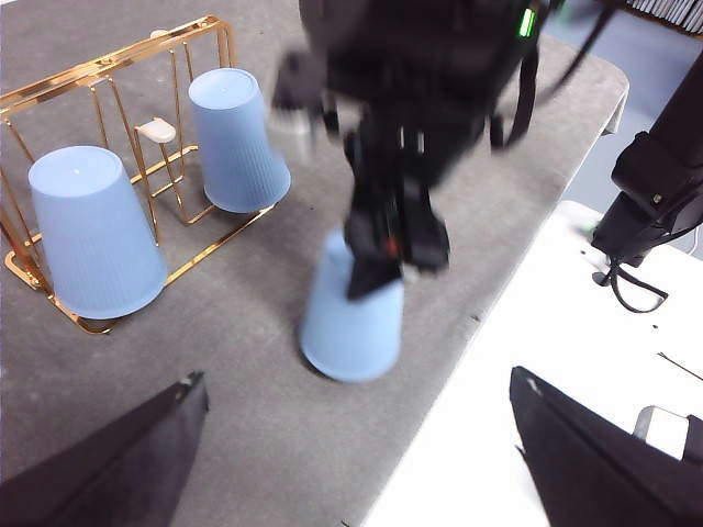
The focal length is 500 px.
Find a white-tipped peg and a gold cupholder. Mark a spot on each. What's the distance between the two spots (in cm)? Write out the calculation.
White-tipped peg: pixel (158, 129), depth ~ 37.3 cm
Gold cupholder: pixel (110, 66), depth ~ 36.3 cm
Difference in the image plane ~ 5.3 cm
Depth difference = 37.3 - 36.3 = 1.0 cm
Total distance = sqrt(difference in the image plane**2 + depth difference**2) = sqrt(5.3**2 + 1.0**2) = 5.4 cm
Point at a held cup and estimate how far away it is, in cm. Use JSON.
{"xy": [349, 318], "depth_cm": 35.2}
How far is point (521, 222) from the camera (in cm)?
57.8
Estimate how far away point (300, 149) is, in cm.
27.9
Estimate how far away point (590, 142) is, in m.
0.701
